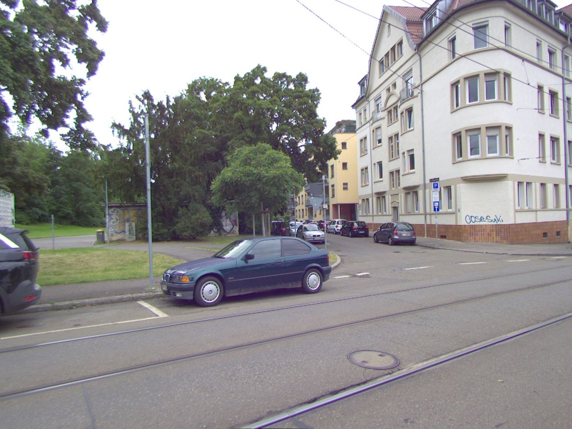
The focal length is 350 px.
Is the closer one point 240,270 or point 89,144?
point 240,270

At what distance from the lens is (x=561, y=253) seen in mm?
16809

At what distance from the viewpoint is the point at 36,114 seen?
1115 cm

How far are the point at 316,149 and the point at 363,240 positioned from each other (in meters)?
6.81

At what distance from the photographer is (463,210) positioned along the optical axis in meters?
23.6

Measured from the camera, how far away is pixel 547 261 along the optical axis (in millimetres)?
13720

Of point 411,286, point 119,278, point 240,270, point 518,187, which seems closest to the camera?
point 240,270

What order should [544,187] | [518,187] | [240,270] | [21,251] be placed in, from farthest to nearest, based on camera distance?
[544,187] > [518,187] > [240,270] > [21,251]

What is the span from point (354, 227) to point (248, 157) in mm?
19365

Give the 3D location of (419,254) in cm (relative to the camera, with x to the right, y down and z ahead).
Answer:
(617, 178, 1652)

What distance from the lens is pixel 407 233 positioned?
963 inches

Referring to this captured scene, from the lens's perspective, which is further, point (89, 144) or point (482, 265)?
point (482, 265)

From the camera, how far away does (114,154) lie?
20.7 meters

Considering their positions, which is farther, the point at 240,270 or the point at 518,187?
the point at 518,187

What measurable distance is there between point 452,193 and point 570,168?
1228cm

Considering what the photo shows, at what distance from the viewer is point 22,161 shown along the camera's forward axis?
1213 inches

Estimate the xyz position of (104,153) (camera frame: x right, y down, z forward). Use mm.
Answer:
(-11478, -3697, 21855)

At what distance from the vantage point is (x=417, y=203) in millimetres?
28587

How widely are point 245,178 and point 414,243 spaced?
1353 centimetres

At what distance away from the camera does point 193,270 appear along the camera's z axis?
7055 millimetres

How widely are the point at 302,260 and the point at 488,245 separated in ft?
52.8

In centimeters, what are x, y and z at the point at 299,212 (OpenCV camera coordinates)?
(280, -31, 7551)

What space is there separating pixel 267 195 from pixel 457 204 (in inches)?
586
